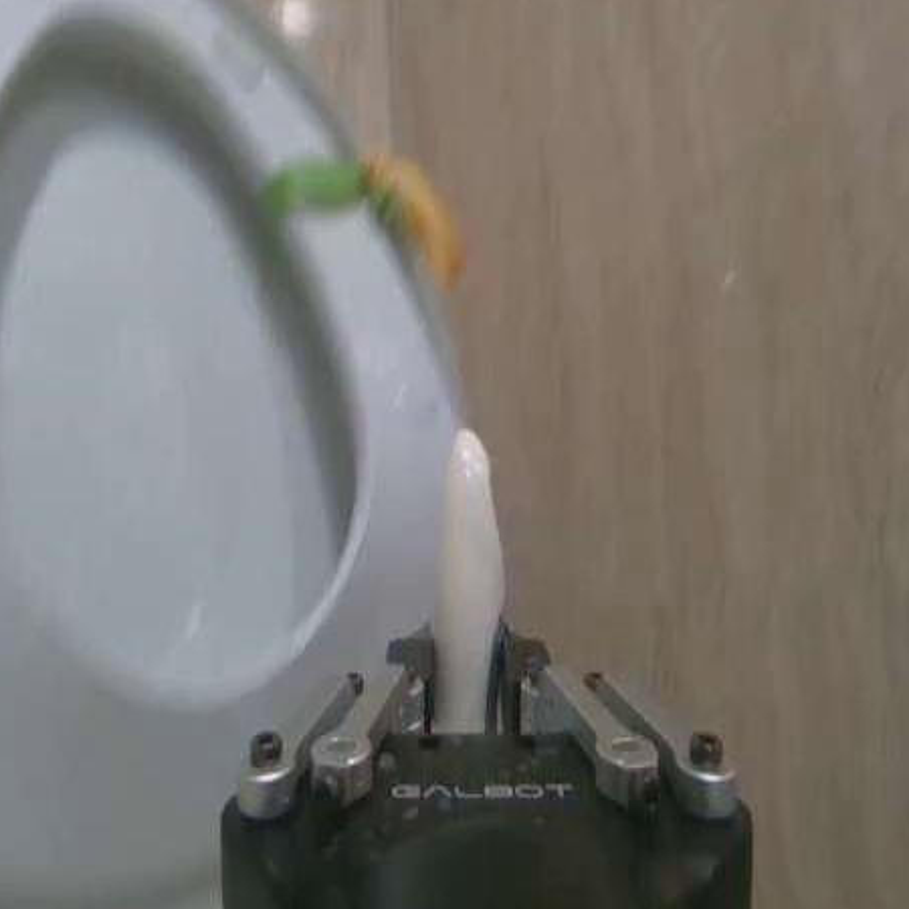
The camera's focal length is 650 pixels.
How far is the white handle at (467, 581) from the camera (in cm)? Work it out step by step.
Physical size ≈ 1.9 cm
Edges: (438, 579), (503, 585)
Size in pixels = √((503 - 438)² + (585 - 579)²) = 65 px
Distance = focal length × physical size / size in pixels = 650 × 1.9 / 65 = 19.0 cm
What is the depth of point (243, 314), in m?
0.424
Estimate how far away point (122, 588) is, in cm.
33.3
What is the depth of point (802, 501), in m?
0.553
